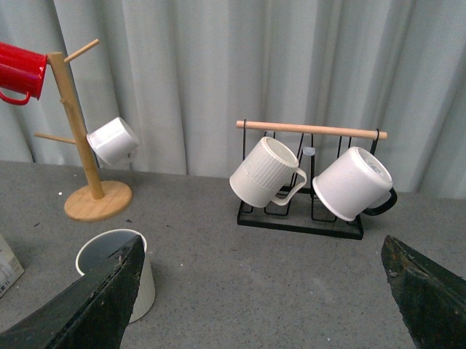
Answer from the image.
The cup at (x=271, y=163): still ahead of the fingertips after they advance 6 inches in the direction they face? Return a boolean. true
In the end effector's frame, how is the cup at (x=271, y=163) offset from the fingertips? right 1.9 inches, down 5.4 inches, forward 12.7 inches
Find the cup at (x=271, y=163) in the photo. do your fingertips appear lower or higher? lower
